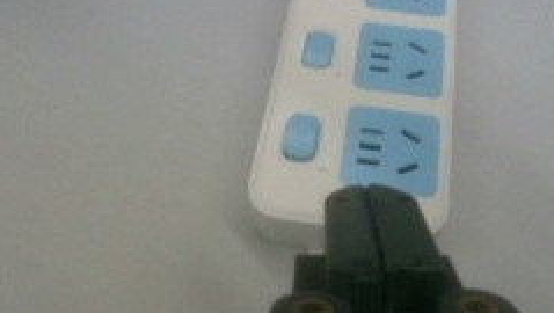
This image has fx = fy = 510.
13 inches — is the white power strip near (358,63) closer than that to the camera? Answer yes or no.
Yes.

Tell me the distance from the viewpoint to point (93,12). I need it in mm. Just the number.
260

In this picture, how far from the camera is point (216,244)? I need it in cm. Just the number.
19.9

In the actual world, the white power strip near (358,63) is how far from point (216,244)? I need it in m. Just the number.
0.091

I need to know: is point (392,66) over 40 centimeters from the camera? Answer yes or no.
No.

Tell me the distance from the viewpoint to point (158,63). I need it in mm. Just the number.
243

